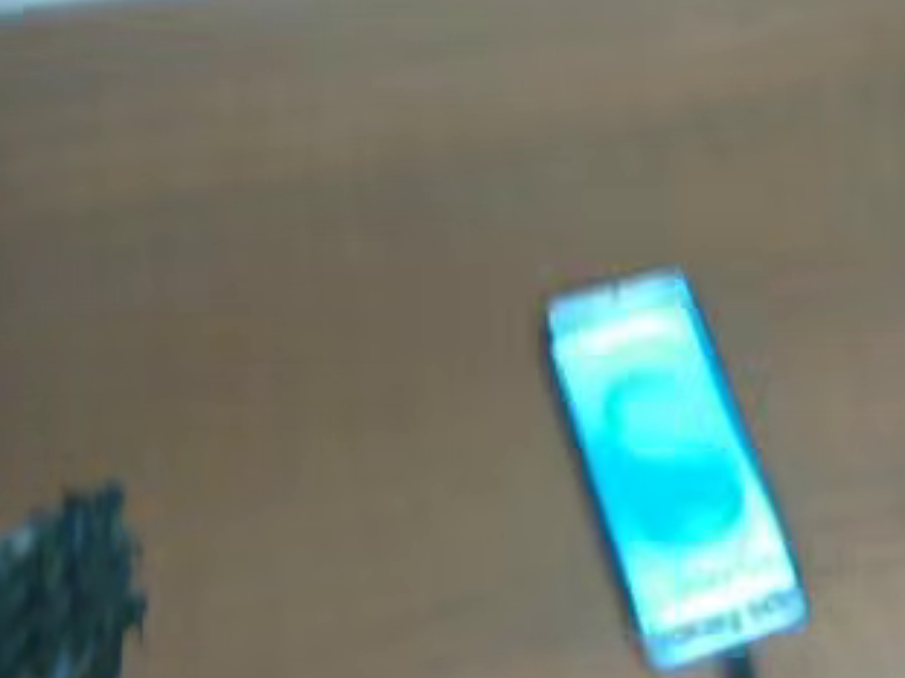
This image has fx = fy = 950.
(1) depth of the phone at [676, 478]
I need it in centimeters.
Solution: It's about 44 centimeters away.
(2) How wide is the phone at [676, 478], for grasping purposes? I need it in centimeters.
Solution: Around 8 centimeters across.
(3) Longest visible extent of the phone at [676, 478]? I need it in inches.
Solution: About 7 inches.
